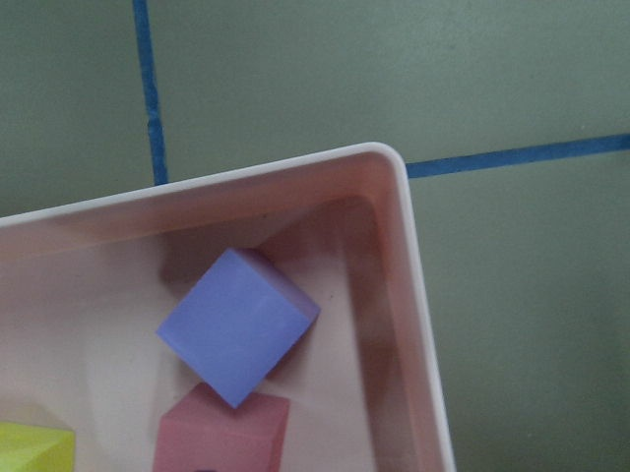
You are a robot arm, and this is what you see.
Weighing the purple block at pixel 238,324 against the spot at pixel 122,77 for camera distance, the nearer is the purple block at pixel 238,324.
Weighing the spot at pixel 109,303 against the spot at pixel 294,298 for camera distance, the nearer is the spot at pixel 294,298.
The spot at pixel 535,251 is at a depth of 290mm.
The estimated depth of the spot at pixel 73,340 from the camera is 315mm.
